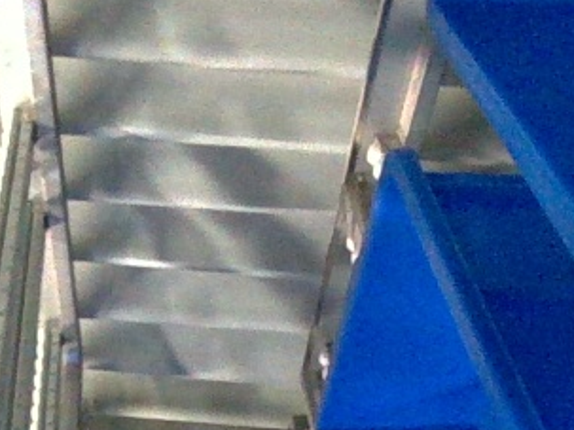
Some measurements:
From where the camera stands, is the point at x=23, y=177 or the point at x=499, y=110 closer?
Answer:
The point at x=499, y=110.
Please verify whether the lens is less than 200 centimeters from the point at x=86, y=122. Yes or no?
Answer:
Yes.
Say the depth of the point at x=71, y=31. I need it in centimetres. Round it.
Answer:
107 centimeters.
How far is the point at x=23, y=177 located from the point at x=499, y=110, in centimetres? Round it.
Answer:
74 centimeters.
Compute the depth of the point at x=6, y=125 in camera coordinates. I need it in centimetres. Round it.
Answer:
106 centimeters.
